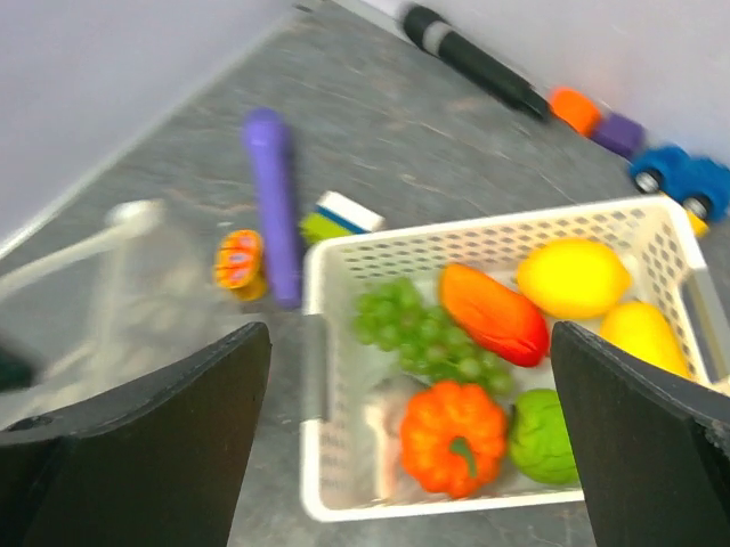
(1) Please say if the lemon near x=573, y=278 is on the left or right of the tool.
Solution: Right.
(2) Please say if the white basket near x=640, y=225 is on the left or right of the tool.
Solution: Right.
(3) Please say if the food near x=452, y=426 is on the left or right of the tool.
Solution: Right.
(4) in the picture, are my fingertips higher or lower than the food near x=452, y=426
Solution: Higher.
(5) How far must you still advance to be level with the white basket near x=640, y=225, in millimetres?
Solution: Approximately 203 millimeters.
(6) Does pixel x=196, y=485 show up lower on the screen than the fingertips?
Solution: Yes.
